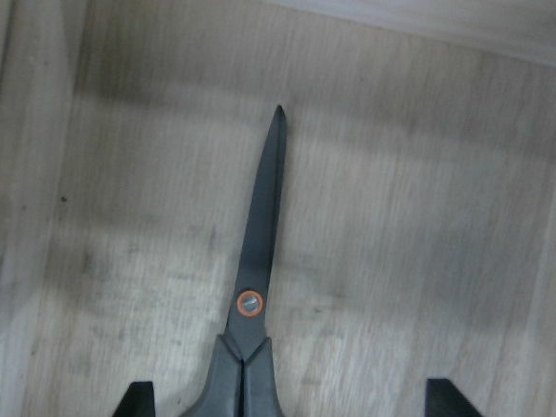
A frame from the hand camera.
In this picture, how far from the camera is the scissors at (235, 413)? 18.4cm
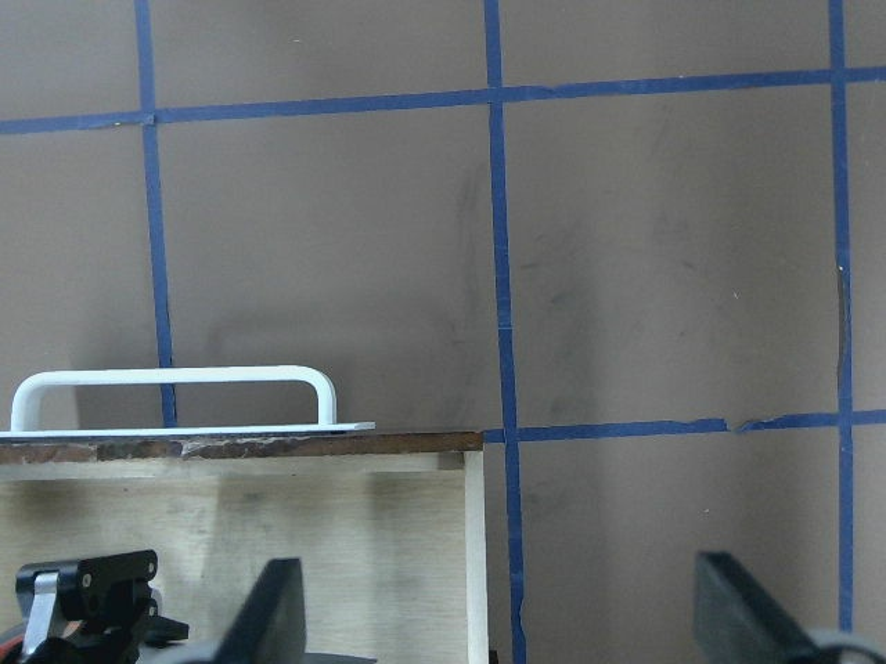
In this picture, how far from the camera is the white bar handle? 33.2cm
